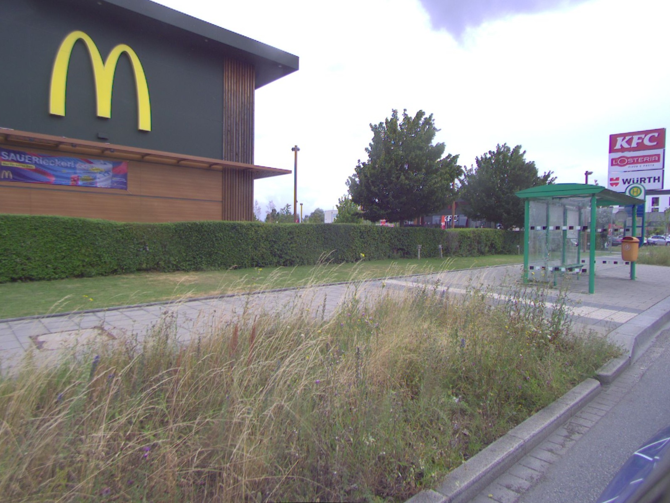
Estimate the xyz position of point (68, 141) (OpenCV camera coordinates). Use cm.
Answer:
(-891, -355, 1340)

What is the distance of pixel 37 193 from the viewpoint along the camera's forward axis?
13648 mm

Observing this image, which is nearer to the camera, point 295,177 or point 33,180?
point 33,180

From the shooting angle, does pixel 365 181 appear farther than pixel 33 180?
Yes

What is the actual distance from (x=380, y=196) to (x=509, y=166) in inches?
443

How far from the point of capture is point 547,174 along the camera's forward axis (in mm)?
24856

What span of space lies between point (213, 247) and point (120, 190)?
6418 millimetres

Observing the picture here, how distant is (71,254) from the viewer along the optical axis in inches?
365

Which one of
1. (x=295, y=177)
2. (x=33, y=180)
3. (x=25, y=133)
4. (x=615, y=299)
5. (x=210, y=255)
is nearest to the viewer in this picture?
(x=615, y=299)

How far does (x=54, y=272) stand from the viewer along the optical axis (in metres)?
9.06

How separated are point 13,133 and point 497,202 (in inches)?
928

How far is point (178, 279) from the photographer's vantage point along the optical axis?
9.68 metres

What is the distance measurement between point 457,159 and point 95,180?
1425 cm

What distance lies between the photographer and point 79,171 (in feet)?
47.5

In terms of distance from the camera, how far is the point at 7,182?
42.9 ft

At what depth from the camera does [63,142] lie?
45.0 feet

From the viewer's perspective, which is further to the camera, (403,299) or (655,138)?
(655,138)

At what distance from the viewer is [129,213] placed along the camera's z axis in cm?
1574

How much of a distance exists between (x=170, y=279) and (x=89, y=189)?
780 cm

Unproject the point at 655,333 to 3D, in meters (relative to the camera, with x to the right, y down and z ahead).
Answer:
(5.03, 1.24, 6.82)

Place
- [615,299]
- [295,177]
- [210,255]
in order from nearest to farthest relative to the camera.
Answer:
1. [615,299]
2. [210,255]
3. [295,177]

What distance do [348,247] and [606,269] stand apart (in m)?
9.46

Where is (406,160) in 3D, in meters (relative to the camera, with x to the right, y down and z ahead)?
(3.09, -3.80, 18.16)
